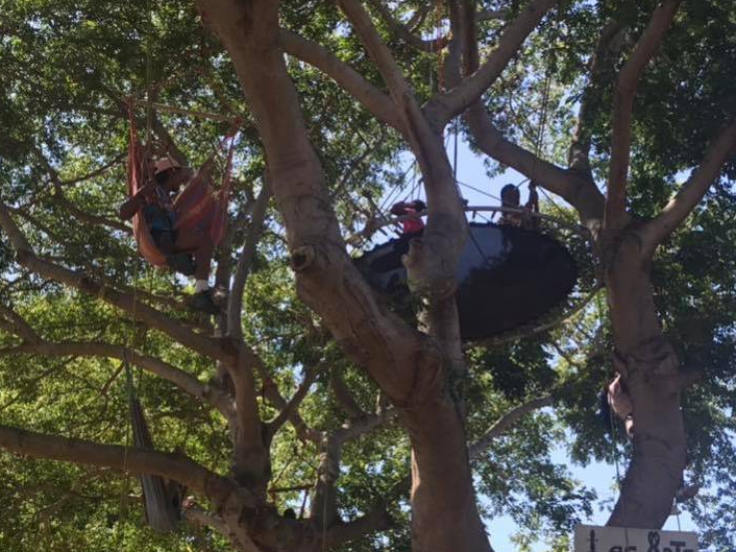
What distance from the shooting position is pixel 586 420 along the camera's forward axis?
7.86 m

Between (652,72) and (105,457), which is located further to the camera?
(652,72)

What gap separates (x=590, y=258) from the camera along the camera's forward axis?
7.69 m

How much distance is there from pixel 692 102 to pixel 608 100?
1.80ft

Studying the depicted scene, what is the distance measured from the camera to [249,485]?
6.88 meters

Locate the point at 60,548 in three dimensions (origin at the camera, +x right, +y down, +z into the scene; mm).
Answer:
(-2493, 2211, 9202)

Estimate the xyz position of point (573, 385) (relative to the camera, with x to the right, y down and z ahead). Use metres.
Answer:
(1.41, 0.75, 7.67)

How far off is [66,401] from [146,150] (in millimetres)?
3529

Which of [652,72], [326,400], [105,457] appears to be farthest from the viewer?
[326,400]

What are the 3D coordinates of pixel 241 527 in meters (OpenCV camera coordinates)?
(-0.72, 1.43, 6.43)

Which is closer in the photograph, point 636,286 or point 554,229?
point 636,286

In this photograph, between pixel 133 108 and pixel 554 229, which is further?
pixel 554 229

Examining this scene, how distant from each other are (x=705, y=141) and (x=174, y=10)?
3.72 metres

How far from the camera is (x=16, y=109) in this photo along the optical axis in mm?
8042

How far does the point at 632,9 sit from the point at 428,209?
225cm

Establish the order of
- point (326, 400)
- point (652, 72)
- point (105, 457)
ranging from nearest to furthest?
point (105, 457) < point (652, 72) < point (326, 400)

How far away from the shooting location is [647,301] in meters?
6.50

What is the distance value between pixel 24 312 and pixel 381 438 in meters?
3.27

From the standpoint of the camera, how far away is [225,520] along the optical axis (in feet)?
21.4

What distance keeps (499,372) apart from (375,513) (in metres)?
1.44

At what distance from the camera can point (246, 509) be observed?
6.43 m

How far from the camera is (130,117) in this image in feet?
21.6

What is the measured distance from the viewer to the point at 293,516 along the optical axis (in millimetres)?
6817
